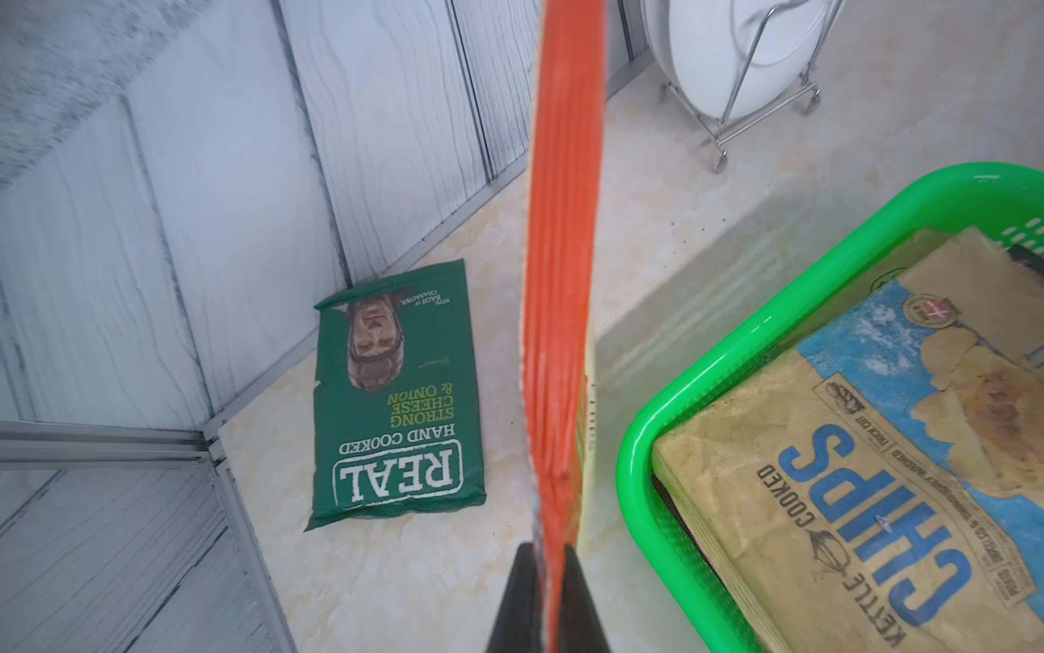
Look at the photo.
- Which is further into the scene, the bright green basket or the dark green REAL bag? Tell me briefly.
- That's the dark green REAL bag.
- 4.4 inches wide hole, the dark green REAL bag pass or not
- No
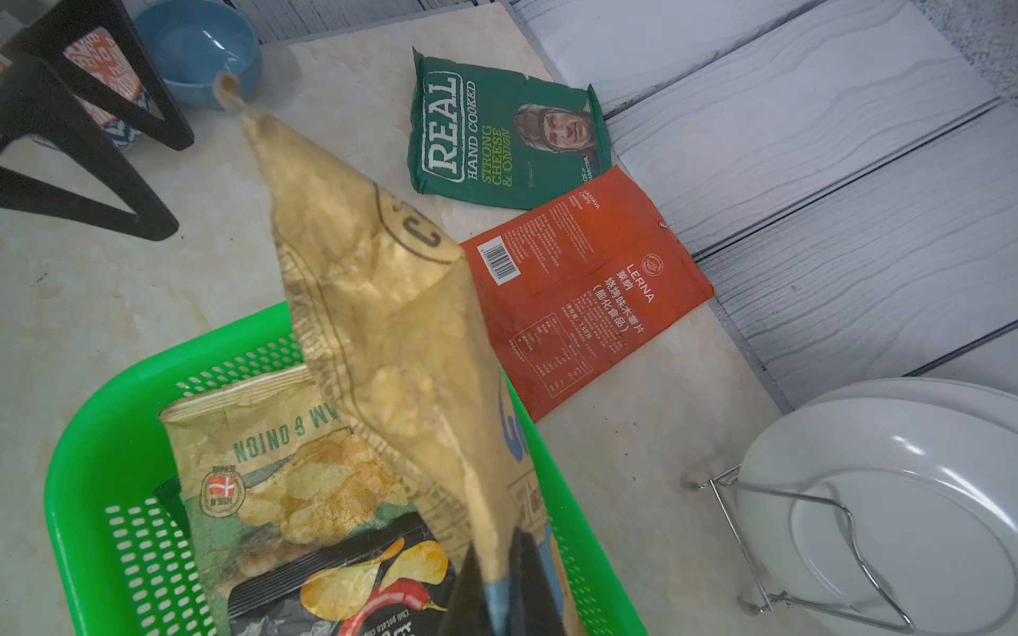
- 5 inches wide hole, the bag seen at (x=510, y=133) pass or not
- No
